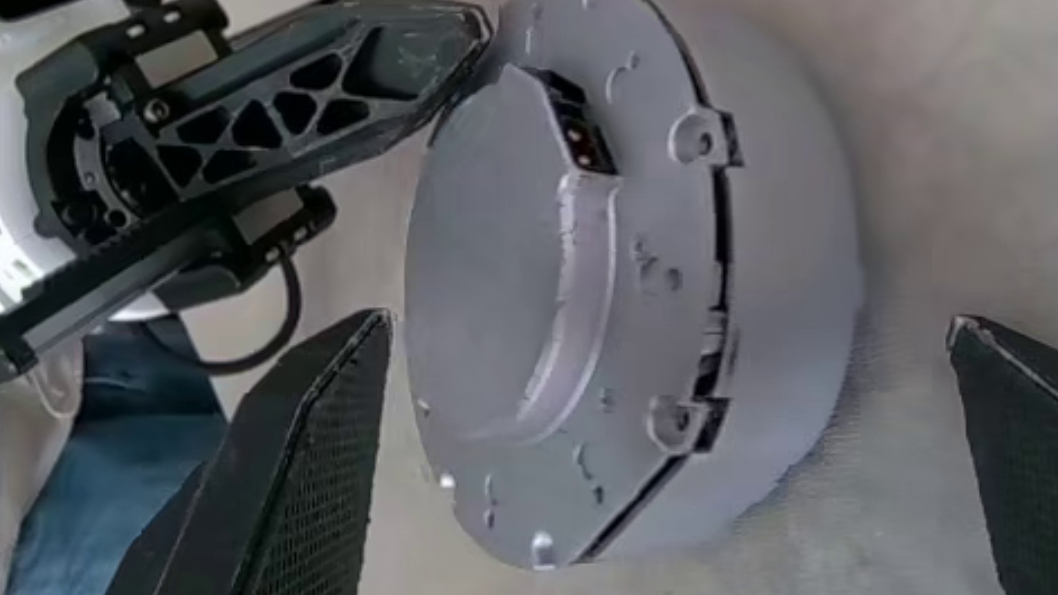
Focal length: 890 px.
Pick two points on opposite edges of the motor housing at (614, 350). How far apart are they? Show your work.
Real span ≈ 7.6 cm
Opposite edges: (565, 566), (692, 10)
Apparent span = √((692 − 565)² + (566 − 10)²) = 570 px
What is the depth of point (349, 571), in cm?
8.3
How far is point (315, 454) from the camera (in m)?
0.076
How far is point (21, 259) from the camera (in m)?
0.188
